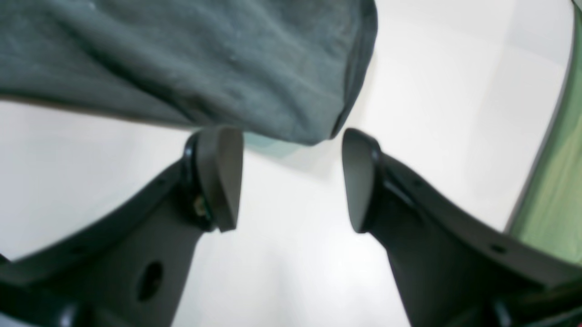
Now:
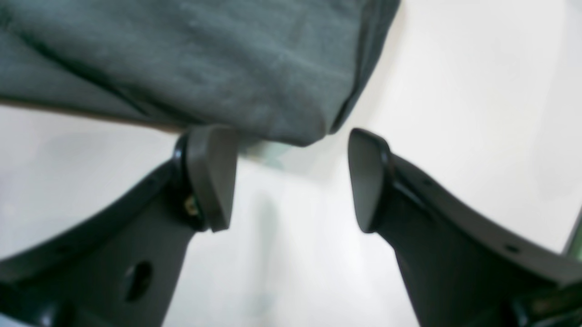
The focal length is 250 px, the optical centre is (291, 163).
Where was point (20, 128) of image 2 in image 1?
[75, 126]
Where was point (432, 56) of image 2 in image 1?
[392, 89]
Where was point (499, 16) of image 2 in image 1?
[438, 63]
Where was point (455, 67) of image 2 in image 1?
[409, 98]
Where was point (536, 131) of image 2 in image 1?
[468, 147]
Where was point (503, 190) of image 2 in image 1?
[446, 190]
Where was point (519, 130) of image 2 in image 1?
[456, 145]
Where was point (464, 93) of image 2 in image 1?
[416, 116]
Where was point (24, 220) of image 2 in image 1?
[69, 202]
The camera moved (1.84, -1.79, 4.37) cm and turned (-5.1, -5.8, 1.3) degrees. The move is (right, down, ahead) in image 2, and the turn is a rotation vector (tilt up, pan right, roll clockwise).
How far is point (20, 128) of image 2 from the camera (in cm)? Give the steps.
Same point in image 1: (75, 126)
Lens distortion: too large to triangulate
Depth ≈ 13.0 cm
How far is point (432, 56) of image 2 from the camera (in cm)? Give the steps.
Same point in image 1: (392, 89)
Lens distortion: small
Without the rotation = (392, 89) rotated by (5.1, 5.8, -1.3) degrees = (425, 57)
Disparity in x = 425 − 432 = -7 px, too small to triangulate
Depth ≈ 16.4 cm
